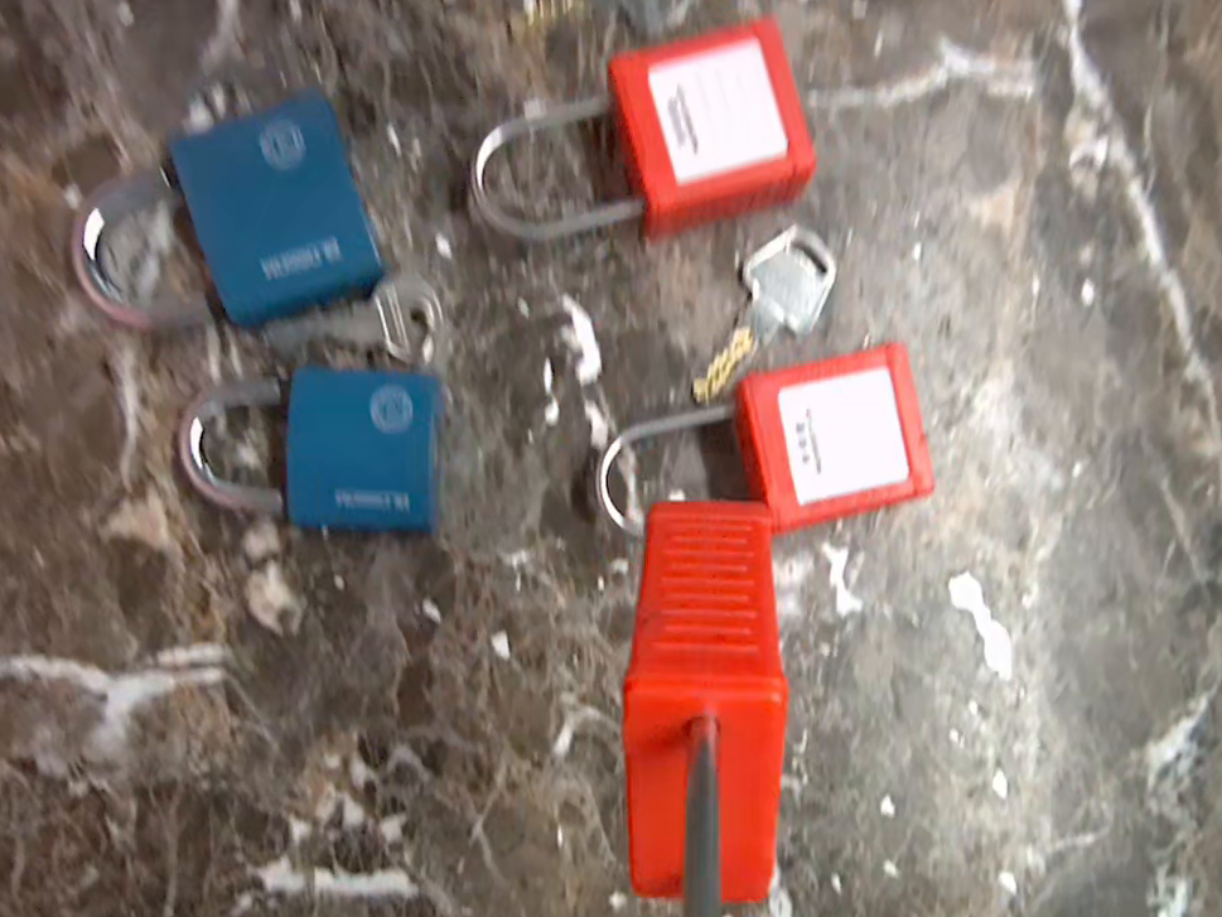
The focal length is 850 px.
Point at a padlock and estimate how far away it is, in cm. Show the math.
Position in the image: (716, 140)
Opposite edges: (472, 190), (799, 102)
Span in the image = √((799 - 472)² + (190 - 102)²) = 339 px
Physical span ≈ 8.9 cm
Distance from the camera = focal length × physical span / span in the image = 850 × 8.9 / 339 = 22.3 cm
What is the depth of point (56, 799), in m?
0.213
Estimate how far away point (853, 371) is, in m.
0.219
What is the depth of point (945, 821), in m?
0.241
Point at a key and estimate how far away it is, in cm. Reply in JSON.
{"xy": [792, 273], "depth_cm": 23.7}
